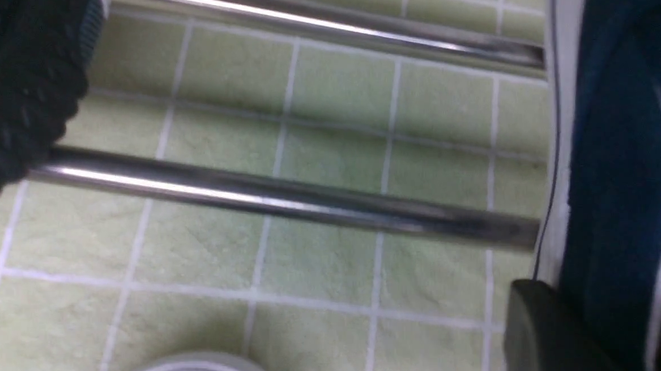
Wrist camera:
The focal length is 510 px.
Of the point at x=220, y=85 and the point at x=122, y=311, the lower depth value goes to the point at x=122, y=311.
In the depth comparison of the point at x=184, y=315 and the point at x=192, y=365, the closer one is the point at x=192, y=365.
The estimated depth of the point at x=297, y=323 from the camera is 20.0cm.
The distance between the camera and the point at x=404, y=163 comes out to 22.4cm.
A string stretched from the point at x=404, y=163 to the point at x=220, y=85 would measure 8.7cm.
